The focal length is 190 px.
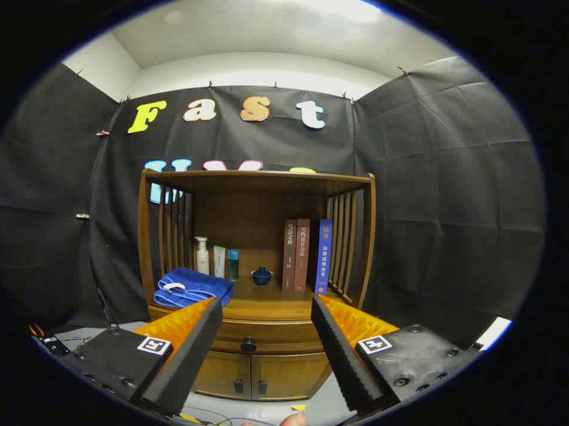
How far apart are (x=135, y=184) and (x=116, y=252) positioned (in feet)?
1.831

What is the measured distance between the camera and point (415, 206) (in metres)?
0.794

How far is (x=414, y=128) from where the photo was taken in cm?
80.6

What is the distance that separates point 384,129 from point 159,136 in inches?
59.28

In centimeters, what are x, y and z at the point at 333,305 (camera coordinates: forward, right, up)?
(12.2, 3.7, -7.6)

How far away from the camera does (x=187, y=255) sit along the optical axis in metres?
0.650

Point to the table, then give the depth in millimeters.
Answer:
(269,307), 465 millimeters

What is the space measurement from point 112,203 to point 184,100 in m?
1.047

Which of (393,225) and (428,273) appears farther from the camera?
(393,225)

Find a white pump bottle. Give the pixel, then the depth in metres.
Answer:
(202,255), 0.613 metres

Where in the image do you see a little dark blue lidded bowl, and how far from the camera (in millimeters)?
(261, 276), 621 millimeters

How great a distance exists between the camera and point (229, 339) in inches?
14.49

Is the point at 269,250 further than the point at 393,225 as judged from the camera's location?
No

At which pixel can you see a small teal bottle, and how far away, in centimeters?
[233,264], 62.8 centimeters

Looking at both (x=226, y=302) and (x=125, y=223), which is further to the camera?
(x=125, y=223)

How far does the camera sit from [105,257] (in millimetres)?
872

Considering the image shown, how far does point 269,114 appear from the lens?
1206 millimetres

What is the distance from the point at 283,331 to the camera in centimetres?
37.8

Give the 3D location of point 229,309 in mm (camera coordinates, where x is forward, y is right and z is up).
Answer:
(439, -140, -292)

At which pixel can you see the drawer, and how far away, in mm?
(263, 337), 373 mm

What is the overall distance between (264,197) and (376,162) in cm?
78.3

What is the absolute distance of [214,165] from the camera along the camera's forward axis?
3.617 ft
